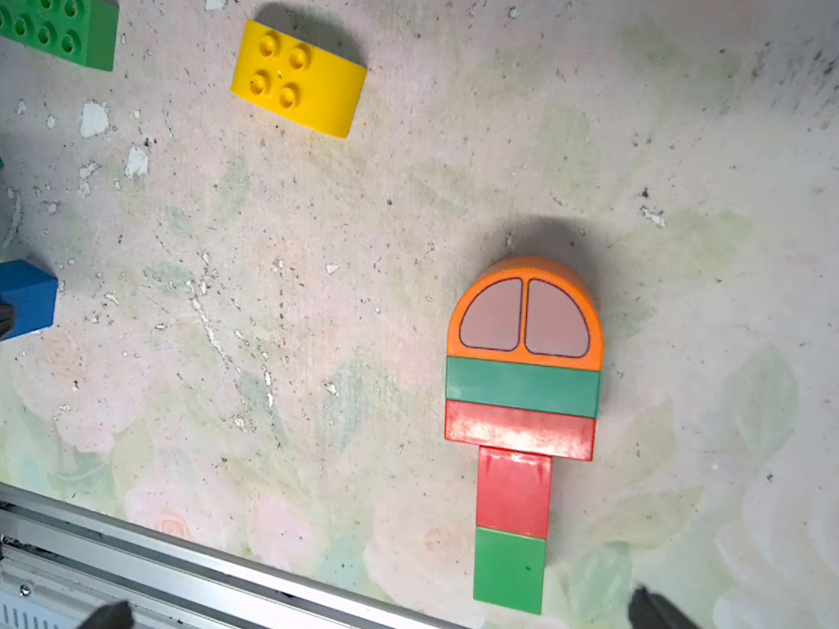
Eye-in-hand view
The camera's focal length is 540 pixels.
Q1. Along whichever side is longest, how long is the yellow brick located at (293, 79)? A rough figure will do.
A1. close to 6 centimeters

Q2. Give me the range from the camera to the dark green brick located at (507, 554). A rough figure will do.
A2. Roughly 25 centimeters from the viewpoint.

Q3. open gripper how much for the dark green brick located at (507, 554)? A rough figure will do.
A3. That'd be about 3 centimeters.

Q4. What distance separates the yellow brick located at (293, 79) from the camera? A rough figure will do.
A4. It's 25 centimeters away.

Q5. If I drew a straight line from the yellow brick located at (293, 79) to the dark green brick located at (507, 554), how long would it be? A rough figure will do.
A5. I get 23 centimeters.

